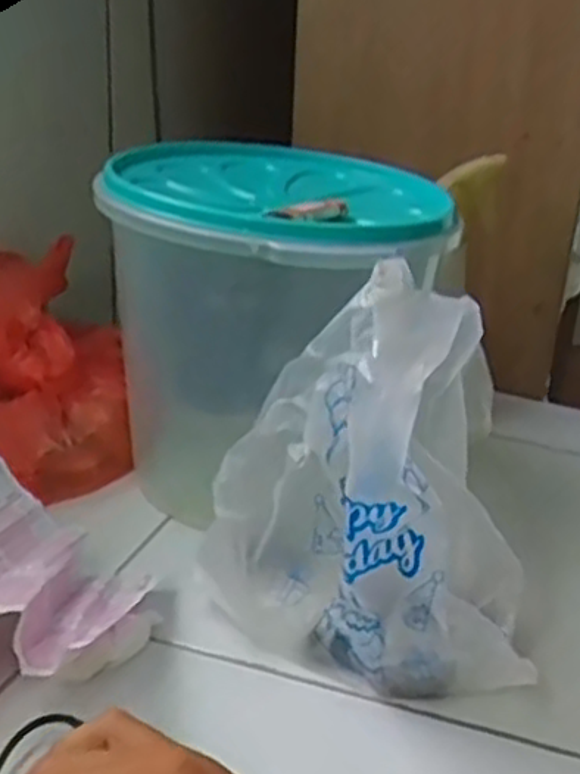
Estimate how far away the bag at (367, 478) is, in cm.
52.9
